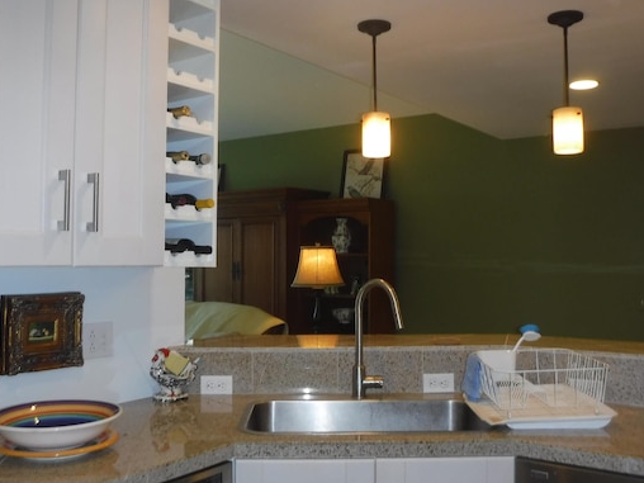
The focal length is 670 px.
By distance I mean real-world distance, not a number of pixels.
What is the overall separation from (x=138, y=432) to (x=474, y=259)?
4030 mm

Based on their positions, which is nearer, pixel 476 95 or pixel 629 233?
pixel 476 95

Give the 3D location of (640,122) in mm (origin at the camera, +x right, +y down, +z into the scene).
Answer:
(2224, -831, 4657)

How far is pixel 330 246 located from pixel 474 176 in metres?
1.30

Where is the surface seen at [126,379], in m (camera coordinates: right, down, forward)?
(-0.61, 0.43, 2.09)

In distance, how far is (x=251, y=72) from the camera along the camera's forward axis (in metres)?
4.39

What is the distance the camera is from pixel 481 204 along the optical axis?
17.5 ft

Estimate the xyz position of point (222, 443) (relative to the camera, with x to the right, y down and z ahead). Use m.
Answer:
(-0.24, 0.49, 1.63)

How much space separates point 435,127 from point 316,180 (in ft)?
4.15

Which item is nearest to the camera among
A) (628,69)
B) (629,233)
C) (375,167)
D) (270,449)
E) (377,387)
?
(270,449)

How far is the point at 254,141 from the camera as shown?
6711mm

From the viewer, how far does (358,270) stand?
5.74 metres

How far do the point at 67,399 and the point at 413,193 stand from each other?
4201 millimetres

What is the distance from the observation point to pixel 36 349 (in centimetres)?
182

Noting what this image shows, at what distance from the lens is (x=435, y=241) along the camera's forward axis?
554 centimetres

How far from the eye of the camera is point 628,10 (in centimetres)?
257

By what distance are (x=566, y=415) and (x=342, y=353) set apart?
0.74 m

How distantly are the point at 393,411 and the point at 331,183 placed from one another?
4.22 meters

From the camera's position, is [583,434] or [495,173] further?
[495,173]

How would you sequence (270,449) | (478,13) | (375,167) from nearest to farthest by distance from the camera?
(270,449) < (478,13) < (375,167)

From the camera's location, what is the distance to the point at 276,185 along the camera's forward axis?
6502mm

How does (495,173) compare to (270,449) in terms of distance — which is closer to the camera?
(270,449)

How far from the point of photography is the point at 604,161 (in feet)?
16.0
